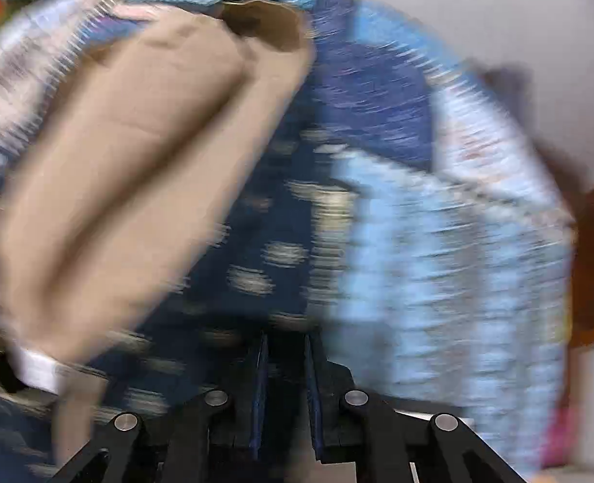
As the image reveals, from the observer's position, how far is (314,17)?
26.5cm

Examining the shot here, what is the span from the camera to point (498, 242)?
0.542 ft

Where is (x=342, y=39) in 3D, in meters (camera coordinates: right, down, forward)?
(0.046, -0.202, 0.244)

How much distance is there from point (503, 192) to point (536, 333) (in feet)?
0.34

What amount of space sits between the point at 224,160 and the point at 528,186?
235 millimetres

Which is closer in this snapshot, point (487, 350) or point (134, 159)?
point (134, 159)

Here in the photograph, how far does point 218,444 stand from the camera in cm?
5.8

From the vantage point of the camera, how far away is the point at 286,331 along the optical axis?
11.5cm

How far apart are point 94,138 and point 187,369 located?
0.332 feet

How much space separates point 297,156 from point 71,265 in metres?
0.12

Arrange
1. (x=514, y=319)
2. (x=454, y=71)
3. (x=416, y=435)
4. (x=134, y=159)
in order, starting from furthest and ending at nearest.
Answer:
(x=454, y=71), (x=514, y=319), (x=134, y=159), (x=416, y=435)

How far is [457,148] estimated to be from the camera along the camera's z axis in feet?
0.64

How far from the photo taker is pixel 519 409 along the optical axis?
127 mm

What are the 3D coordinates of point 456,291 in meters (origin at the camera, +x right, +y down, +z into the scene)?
(0.092, 0.027, 0.152)

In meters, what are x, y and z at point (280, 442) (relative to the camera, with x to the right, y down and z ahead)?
(-0.007, 0.087, 0.108)

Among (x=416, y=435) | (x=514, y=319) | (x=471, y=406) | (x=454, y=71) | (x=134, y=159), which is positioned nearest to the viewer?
(x=416, y=435)

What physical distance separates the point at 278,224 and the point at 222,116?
0.200 feet

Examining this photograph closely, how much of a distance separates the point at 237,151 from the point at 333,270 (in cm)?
7.2

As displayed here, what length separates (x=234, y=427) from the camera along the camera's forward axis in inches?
2.52

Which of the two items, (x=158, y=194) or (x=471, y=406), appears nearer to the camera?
(x=158, y=194)

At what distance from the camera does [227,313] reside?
0.11 metres

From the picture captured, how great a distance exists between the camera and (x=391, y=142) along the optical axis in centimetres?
18.7

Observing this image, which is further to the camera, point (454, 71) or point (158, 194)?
point (454, 71)
